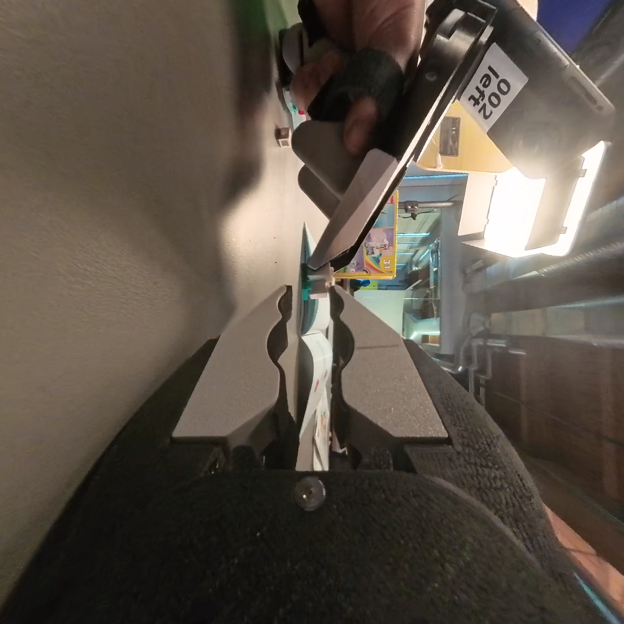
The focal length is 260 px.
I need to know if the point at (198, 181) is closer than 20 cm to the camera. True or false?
True.

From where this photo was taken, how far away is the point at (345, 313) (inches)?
About 4.3 in.

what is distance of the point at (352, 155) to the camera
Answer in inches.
About 5.4 in.

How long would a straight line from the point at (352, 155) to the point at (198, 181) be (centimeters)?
About 8.1 cm.

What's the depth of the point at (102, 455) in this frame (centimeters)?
About 6.5 cm.

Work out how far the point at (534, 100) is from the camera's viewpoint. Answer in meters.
About 0.148 m.

